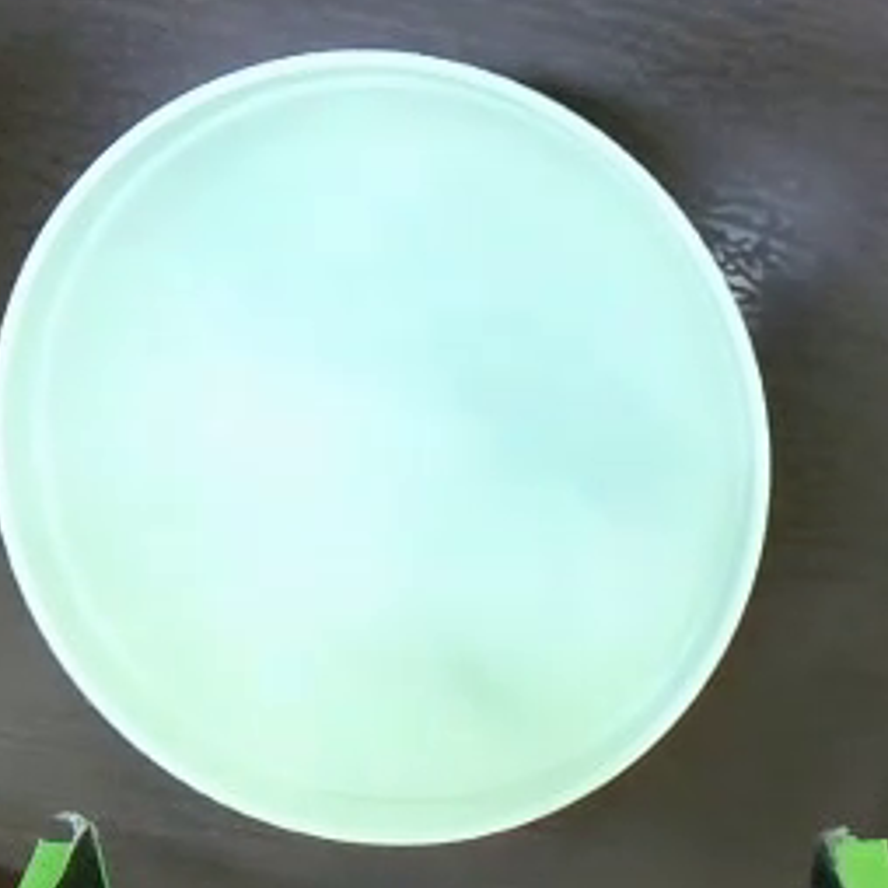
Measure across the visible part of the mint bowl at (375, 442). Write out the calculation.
Real size ≈ 11.5 cm
Edges: (379, 50), (379, 844)
Apparent size = 844 − 50 = 794 px
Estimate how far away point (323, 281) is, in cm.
20.7
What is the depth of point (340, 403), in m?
0.217
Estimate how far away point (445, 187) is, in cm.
18.4
